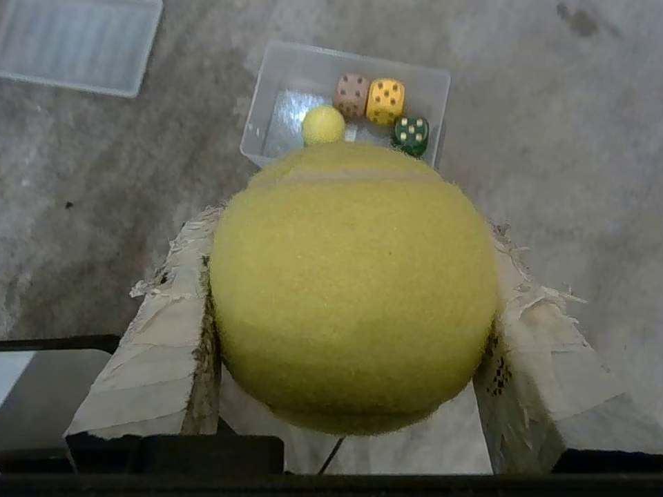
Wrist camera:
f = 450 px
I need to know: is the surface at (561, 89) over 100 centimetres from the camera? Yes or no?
No
